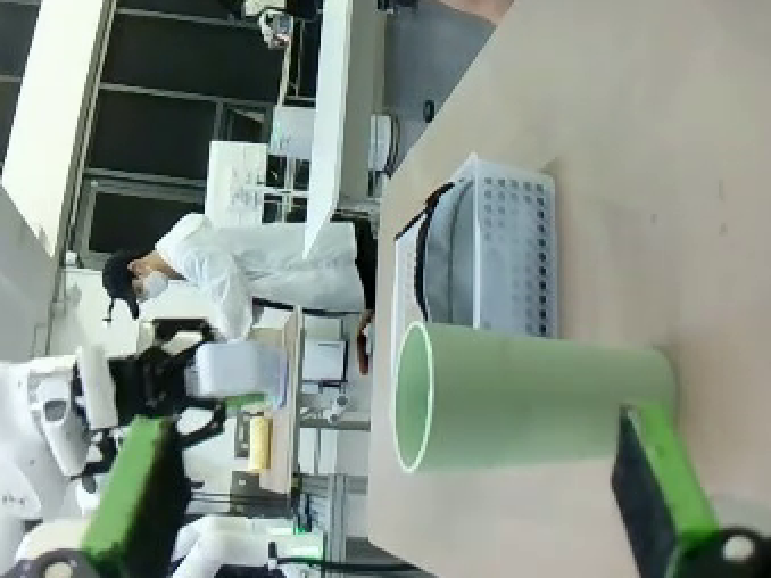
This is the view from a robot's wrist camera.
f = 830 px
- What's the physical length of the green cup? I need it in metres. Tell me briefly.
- Judging from the image, the green cup is about 0.17 metres long.
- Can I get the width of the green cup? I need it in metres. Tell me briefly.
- The physical width of the green cup comes out to 0.07 metres.
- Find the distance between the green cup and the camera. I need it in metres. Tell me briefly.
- Measured from the camera, the green cup is 0.42 metres away.
